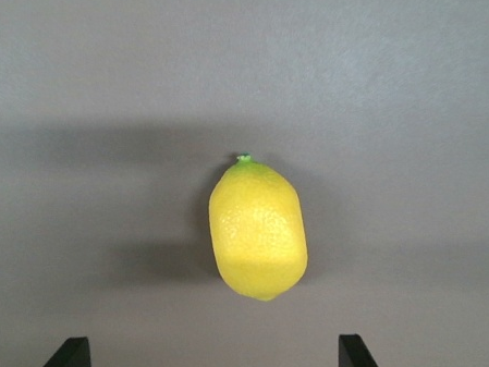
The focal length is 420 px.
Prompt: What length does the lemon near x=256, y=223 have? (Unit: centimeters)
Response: 9.4 centimeters

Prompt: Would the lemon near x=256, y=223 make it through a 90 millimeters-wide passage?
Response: yes

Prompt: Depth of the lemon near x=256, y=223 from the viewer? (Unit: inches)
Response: 9.3 inches

